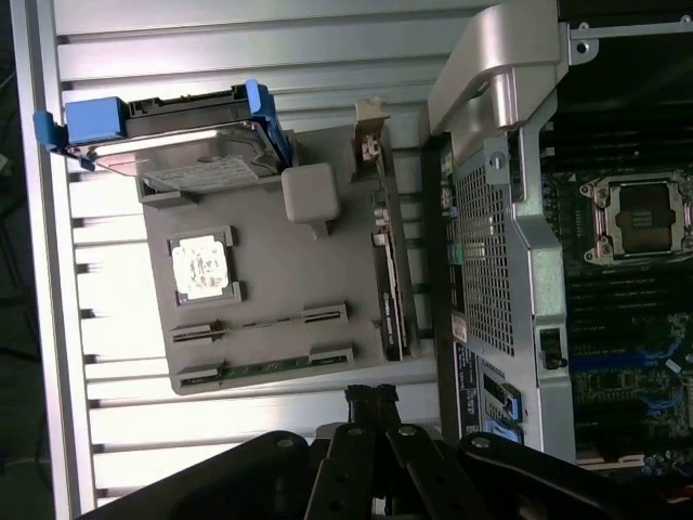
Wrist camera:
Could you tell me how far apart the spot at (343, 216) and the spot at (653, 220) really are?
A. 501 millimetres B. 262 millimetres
B.
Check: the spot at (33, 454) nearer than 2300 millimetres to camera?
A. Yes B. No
A.
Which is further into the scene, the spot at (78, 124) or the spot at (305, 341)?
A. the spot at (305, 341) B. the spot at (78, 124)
A.
